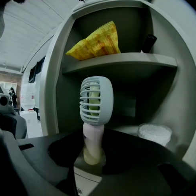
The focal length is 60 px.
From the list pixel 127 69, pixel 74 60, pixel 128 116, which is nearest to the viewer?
pixel 127 69

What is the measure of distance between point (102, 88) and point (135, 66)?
116 mm

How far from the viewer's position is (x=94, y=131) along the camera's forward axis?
7.3 cm

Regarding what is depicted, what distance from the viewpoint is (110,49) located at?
0.097m

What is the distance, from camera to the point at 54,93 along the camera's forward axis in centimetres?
10.1

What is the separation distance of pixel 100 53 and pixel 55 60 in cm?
9.6

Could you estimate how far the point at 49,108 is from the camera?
91 mm

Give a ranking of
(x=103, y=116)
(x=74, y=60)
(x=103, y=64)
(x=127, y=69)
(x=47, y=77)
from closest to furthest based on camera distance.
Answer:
(x=103, y=116) → (x=47, y=77) → (x=103, y=64) → (x=127, y=69) → (x=74, y=60)

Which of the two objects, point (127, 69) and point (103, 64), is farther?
point (127, 69)

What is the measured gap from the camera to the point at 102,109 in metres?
0.065

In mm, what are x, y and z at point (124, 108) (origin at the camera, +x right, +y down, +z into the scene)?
(197, 78, 426)

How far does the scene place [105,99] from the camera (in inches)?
2.60

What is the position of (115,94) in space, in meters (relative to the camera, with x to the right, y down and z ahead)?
(0.134, -0.025, 0.444)

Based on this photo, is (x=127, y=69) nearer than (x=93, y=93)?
No

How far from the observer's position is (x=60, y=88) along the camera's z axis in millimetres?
141

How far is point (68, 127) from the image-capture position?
0.508 ft

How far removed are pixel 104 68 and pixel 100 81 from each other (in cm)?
9.0

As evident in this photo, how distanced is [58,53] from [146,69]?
0.717ft

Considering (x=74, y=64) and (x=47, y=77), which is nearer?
(x=47, y=77)

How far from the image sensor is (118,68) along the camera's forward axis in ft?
0.446

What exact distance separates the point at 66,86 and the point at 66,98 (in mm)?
35

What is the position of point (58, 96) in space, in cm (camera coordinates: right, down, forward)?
(-10.0, -0.5, 13.4)

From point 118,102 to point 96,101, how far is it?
402mm
